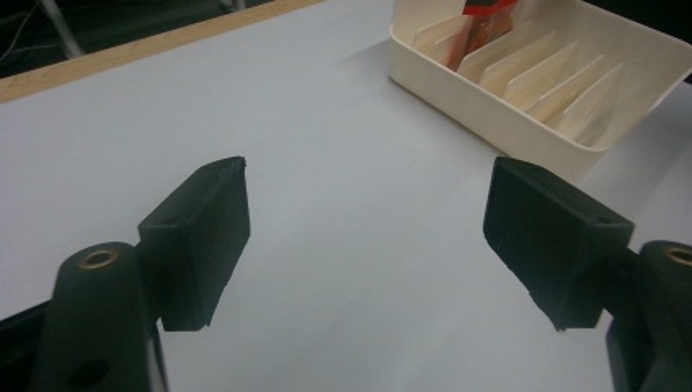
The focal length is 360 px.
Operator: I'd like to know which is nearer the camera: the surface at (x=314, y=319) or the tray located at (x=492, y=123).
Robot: Of the surface at (x=314, y=319) and the tray located at (x=492, y=123), nearest the camera position is the surface at (x=314, y=319).
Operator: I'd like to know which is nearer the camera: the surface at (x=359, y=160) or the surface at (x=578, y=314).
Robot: Of the surface at (x=359, y=160) and the surface at (x=578, y=314), nearest the camera position is the surface at (x=578, y=314).
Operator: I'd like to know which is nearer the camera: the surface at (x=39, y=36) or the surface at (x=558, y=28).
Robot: Of the surface at (x=39, y=36) and the surface at (x=558, y=28), nearest the camera position is the surface at (x=558, y=28).
